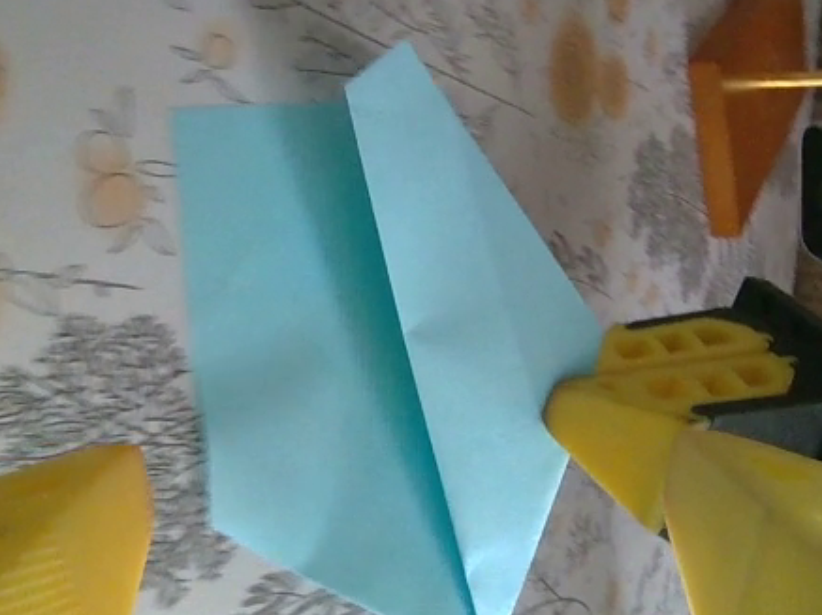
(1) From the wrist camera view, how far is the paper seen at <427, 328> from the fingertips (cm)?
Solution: The distance separating the paper seen at <427, 328> from the fingertips is 9.5 cm.
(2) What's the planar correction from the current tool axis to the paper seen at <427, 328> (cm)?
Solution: The in-plane displacement from the gripper axis to the paper seen at <427, 328> amounts to 0.7 cm right and 3.9 cm down.
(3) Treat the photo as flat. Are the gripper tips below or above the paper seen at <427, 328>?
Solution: In the photo, the gripper tips are below the paper seen at <427, 328>.
